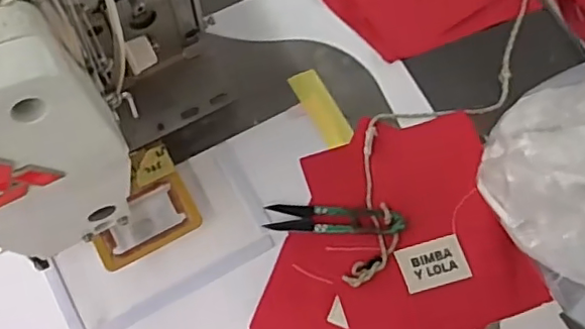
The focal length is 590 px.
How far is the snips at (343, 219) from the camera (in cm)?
45.3
